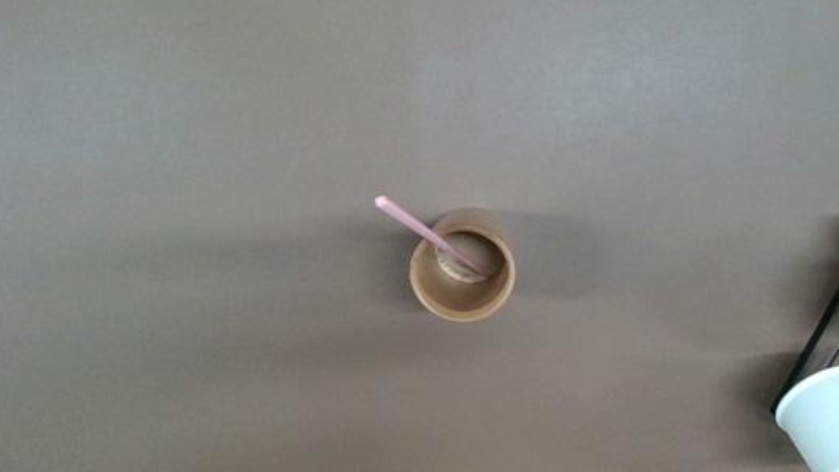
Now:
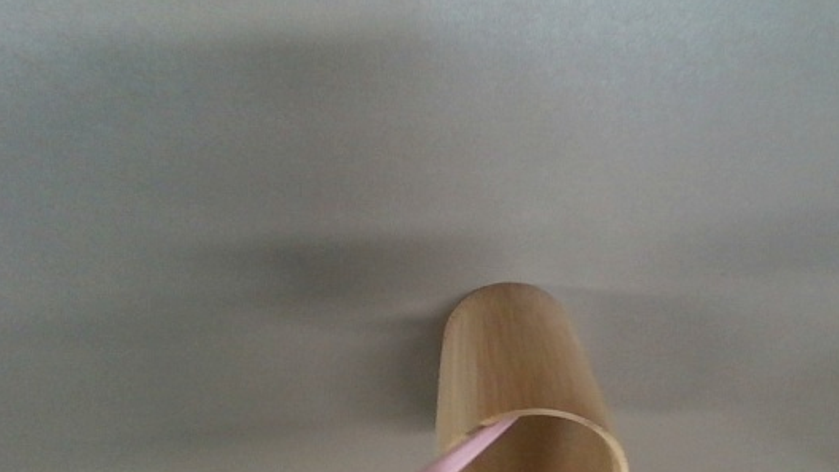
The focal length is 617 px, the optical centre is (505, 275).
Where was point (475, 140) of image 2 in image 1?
[445, 121]
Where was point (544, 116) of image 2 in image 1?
[482, 106]
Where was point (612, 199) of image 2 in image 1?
[525, 154]
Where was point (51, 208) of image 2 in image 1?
[214, 167]
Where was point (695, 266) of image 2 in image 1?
[580, 195]
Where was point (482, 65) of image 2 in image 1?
[446, 80]
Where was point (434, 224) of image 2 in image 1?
[423, 171]
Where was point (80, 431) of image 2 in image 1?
[212, 310]
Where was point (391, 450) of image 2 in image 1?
[400, 324]
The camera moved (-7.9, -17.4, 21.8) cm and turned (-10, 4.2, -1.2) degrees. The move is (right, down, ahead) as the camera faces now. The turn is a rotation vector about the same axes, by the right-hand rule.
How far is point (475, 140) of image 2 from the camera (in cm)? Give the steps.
Match in image 1: (445, 121)
Lens distortion: small
Corrected for the turn = (445, 121) rotated by (10, -4.2, 1.2) degrees = (398, -4)
Shift in y = -4 − 140 = -144 px
Pixels from centre = -4 − 275 = -279 px
Depth = (focal length × move down − pixels from centre × move ahead) ÷ shift = (617 × (-17.4) − (-279) × 21.8) ÷ (-144) = (-10735.8 − (-6082.2)) ÷ (-144) = -4653.6 ÷ (-144) = 32.3 cm
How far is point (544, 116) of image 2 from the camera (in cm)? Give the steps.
Match in image 1: (482, 106)
Lens distortion: small
Corrected for the turn = (482, 106) rotated by (10, -4.2, 1.2) degrees = (438, -19)
Shift in y = -19 − 116 = -135 px
Pixels from centre = -19 − 275 = -294 px
Depth = (focal length × move down − pixels from centre × move ahead) ÷ shift = (617 × (-17.4) − (-294) × 21.8) ÷ (-135) = (-10735.8 − (-6409.2)) ÷ (-135) = -4326.6 ÷ (-135) = 32.0 cm
